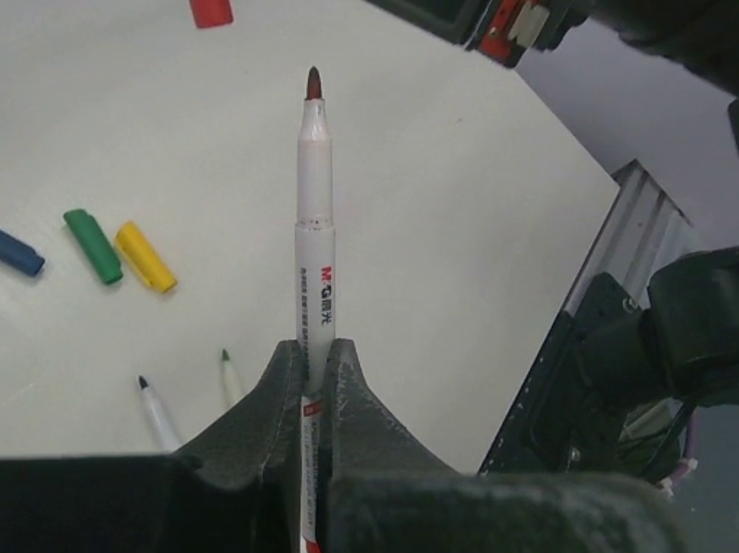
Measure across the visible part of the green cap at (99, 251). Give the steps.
Physical size ≈ 4.3 cm
Edges: (73, 209), (117, 281)
Apparent size = √((117 - 73)² + (281 - 209)²) = 84 px
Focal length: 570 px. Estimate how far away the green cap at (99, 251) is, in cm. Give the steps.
Distance = focal length × physical size / apparent size = 570 × 4.3 / 84 = 29.2 cm
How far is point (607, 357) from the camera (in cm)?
40.6
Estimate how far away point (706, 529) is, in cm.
43.5
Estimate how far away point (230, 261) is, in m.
0.330
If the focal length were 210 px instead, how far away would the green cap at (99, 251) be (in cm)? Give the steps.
Distance = focal length × physical size / apparent size = 210 × 4.3 / 84 = 10.8 cm
